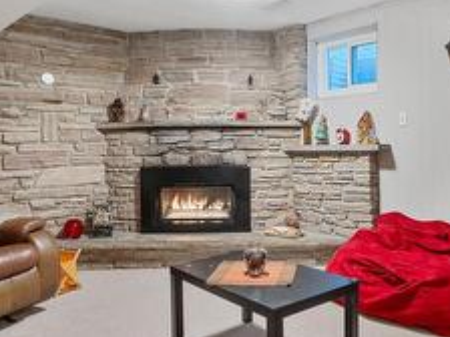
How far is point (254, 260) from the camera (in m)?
2.41
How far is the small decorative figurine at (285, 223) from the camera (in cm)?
445.7
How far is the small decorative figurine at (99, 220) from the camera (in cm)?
458.2
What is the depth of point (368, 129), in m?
4.31
